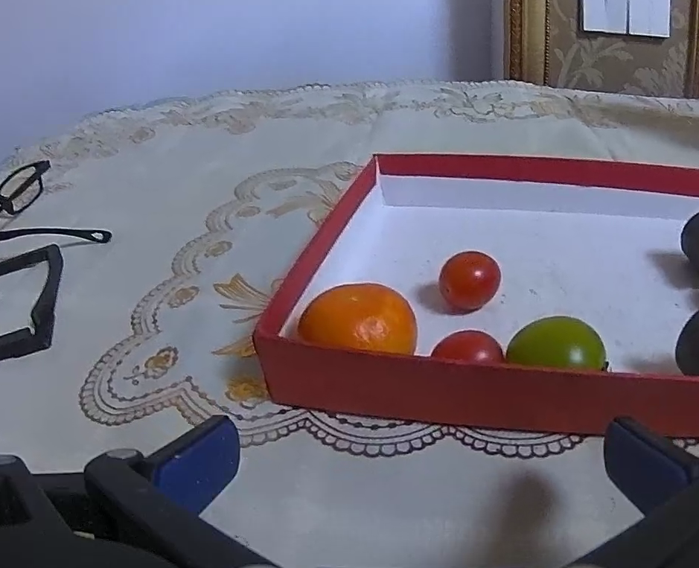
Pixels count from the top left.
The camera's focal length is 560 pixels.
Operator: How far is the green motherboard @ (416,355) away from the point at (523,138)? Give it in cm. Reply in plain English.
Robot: This photo doesn't show any green motherboard.
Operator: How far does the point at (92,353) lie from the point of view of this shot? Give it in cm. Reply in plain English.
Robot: From the lens, the point at (92,353) is about 25.4 cm away.
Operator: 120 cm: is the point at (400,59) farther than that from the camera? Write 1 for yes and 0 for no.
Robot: 0
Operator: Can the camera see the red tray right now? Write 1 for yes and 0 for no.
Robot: 1
